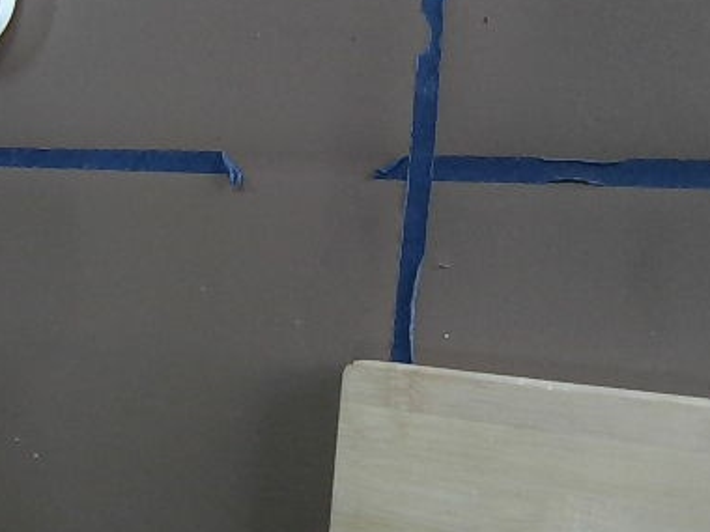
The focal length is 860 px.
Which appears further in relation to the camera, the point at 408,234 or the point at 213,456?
the point at 213,456

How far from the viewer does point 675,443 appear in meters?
0.283

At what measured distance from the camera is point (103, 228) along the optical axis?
0.391 metres

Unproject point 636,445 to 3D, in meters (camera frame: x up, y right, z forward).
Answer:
(-0.057, 0.090, 0.287)

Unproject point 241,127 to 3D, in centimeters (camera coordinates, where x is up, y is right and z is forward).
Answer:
(5.9, -4.9, 36.7)

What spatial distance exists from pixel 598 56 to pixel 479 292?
0.096m

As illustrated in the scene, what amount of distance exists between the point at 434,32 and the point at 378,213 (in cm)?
7.4

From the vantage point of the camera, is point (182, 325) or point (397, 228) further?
point (182, 325)

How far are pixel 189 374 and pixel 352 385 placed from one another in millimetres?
84

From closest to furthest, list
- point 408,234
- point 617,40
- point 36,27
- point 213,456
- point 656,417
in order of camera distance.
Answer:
point 656,417, point 617,40, point 408,234, point 213,456, point 36,27

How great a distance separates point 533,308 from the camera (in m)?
0.315

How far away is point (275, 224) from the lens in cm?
35.7

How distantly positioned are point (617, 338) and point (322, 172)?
0.426ft

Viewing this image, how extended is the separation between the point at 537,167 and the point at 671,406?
0.308 ft

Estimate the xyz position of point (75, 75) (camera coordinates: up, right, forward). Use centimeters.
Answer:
(9.1, -13.4, 40.3)

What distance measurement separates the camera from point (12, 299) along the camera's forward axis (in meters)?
0.410

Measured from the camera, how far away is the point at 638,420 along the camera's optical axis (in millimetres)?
287

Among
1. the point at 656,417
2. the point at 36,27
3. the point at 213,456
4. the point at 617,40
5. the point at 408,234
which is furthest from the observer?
the point at 36,27

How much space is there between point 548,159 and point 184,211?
0.158m

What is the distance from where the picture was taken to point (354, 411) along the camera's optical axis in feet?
1.052

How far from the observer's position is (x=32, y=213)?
0.408 meters

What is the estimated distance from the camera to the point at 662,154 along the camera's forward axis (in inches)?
11.85

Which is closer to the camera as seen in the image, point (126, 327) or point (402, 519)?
point (402, 519)
